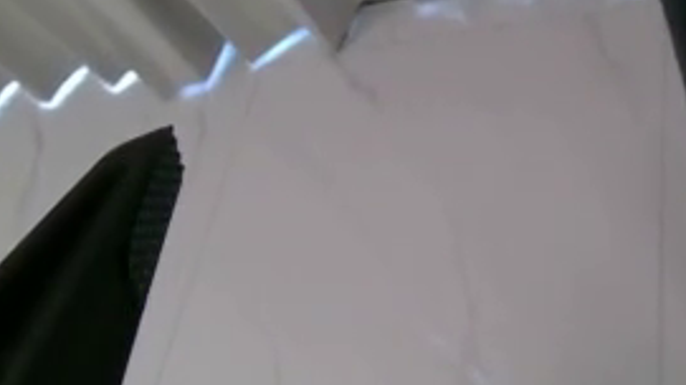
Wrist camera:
Query: What's the camera-distance offset of the spot at pixel x=254, y=214 beyond the spot at pixel x=578, y=229?
A: 0.6 meters
B: 2.1 meters
C: 0.3 meters
D: 1.1 meters
Result: C: 0.3 meters
Query: What's the depth to the spot at pixel x=335, y=163?
A: 2.1 meters
B: 1.0 meters
C: 0.7 meters
D: 1.4 meters
Result: D: 1.4 meters
Query: The spot at pixel x=302, y=201: more than 2.2 meters from the lens or not?
A: Yes
B: No
Result: B: No
Query: Tell me how far into the scene the spot at pixel x=216, y=312 sits, measured from the camera.
A: 2.9 meters
B: 1.4 meters
Result: B: 1.4 meters
Query: How far apart, point to point, are the spot at pixel x=335, y=163 and the spot at pixel x=216, y=312?
A: 0.6 meters
B: 0.3 meters
Result: B: 0.3 meters
